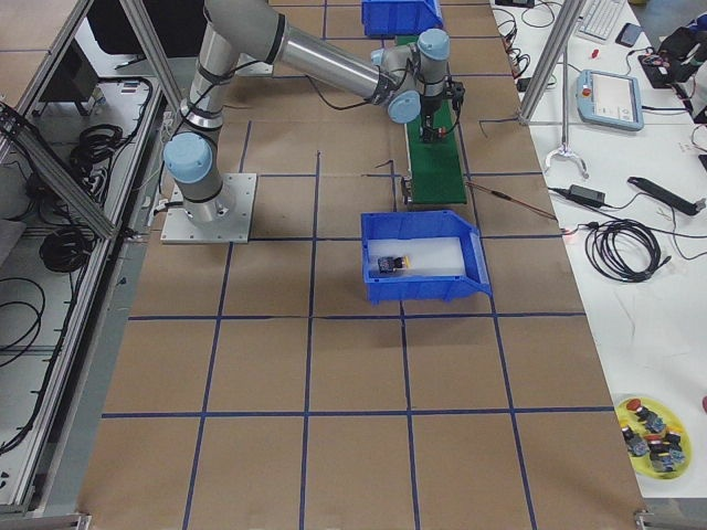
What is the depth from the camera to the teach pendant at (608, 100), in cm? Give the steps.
Edge pixels: (575, 96), (641, 104)
True span: about 24.1 cm
Span in the image = sqrt((641 - 575)^2 + (104 - 96)^2) = 66 px
Focal length: about 410 px
Depth = focal length * true span / span in the image = 410 * 24.1 / 66 = 149.7 cm
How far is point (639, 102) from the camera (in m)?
1.522
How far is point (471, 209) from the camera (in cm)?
122.4
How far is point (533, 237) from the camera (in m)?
1.176
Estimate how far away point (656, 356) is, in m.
1.073
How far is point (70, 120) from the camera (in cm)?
234.1
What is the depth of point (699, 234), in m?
1.260
